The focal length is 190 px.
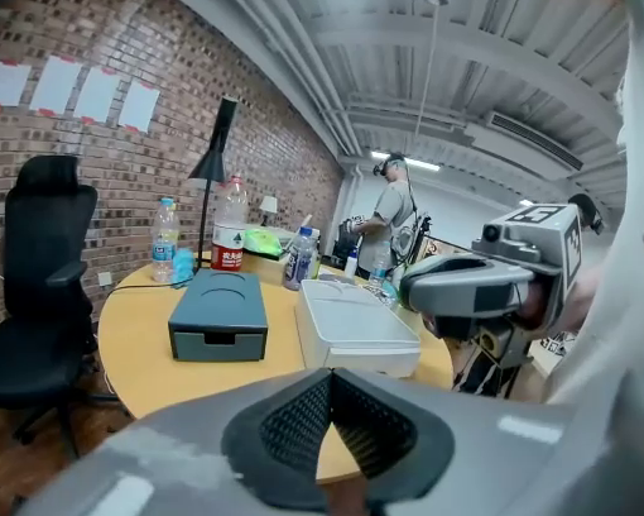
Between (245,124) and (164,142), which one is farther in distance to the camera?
(245,124)

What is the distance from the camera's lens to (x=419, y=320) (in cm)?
44.9

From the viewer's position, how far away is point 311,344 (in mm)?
297

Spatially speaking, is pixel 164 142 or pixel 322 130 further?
pixel 322 130

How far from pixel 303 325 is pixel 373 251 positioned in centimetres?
104.4

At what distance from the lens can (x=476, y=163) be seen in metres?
2.595

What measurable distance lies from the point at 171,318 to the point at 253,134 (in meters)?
2.023

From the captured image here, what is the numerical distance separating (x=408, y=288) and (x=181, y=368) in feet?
1.029

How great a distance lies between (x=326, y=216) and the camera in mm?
4194

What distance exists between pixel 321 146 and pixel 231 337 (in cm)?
338.3

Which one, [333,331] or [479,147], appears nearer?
[333,331]

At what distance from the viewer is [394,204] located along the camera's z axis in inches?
45.26

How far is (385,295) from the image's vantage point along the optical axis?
2.085ft

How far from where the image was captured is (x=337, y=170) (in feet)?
13.034

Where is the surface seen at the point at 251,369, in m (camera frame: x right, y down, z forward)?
(-0.110, 0.174, 0.261)

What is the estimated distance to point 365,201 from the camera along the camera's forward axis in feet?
13.107

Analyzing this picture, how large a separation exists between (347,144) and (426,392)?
376.1 centimetres

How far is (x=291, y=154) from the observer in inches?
93.07

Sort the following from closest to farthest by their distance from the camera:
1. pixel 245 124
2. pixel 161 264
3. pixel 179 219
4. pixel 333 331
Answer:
pixel 333 331 → pixel 161 264 → pixel 179 219 → pixel 245 124

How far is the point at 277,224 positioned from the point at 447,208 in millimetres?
3302

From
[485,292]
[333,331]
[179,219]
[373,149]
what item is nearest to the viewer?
[485,292]

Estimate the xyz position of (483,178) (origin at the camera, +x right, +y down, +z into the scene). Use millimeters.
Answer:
(3117, -1578, 2933)

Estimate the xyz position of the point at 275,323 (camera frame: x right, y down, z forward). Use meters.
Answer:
(-0.106, 0.149, 0.415)
